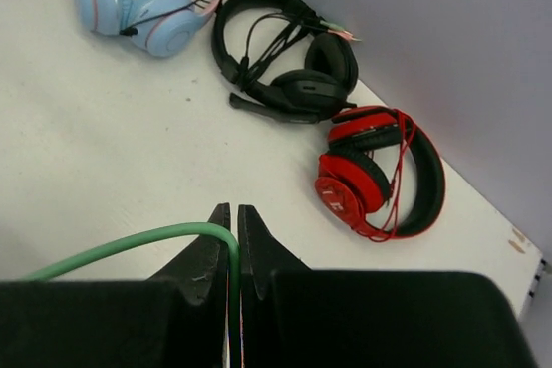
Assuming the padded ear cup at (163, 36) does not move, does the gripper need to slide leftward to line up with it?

Yes

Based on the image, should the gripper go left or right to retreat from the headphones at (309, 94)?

Left

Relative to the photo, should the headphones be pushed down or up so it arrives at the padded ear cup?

Up

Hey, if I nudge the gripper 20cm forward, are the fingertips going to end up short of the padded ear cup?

Yes

